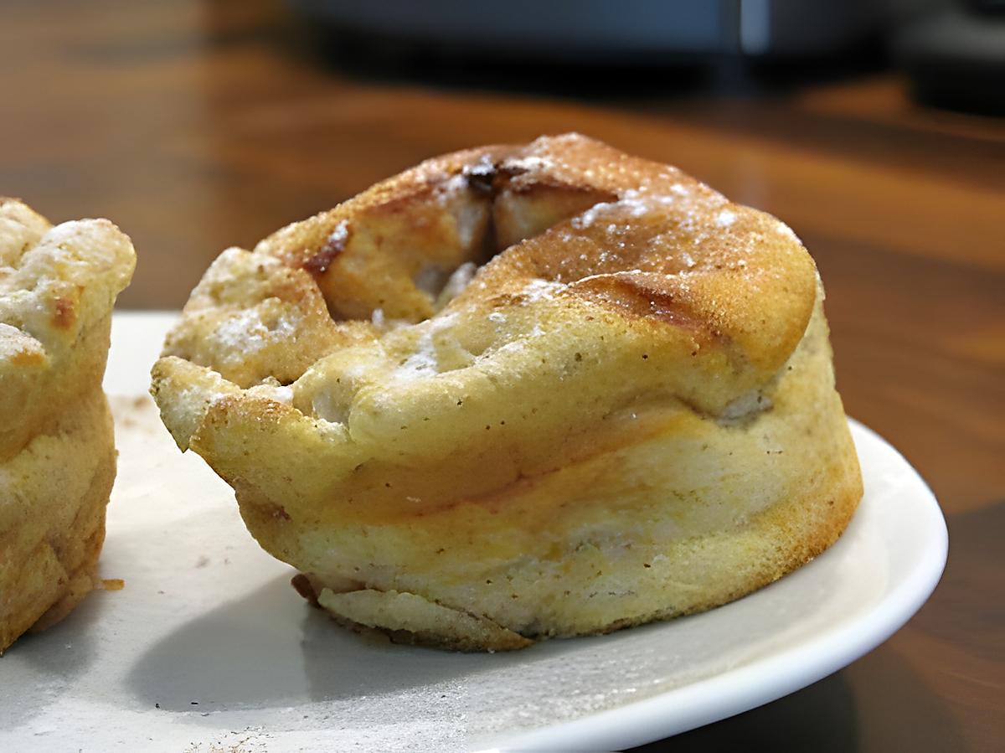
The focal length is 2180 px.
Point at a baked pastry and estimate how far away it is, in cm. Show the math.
Location: (518, 396)
Edge pixels: (157, 386), (840, 406)
Size in pixels = sqrt((840 - 157)^2 + (406 - 386)^2) = 683 px
Actual size: about 7.2 cm
Distance = focal length * actual size / size in pixels = 2180 * 7.2 / 683 = 23.0 cm
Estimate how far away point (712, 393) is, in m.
0.229
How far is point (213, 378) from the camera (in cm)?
22.8
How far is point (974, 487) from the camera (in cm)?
28.4
